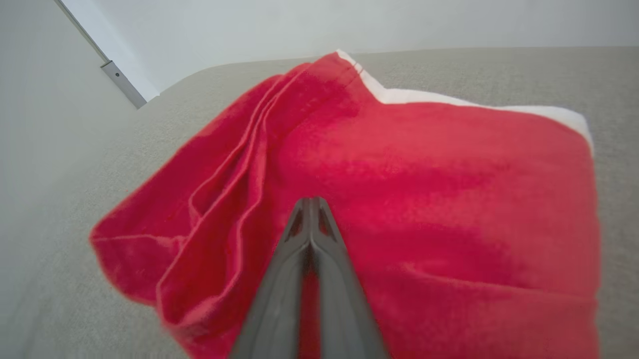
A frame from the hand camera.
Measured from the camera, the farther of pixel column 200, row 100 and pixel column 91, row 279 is pixel column 200, row 100.
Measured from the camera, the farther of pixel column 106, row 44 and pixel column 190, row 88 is pixel column 106, row 44.
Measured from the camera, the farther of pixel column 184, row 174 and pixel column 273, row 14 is pixel column 273, row 14.
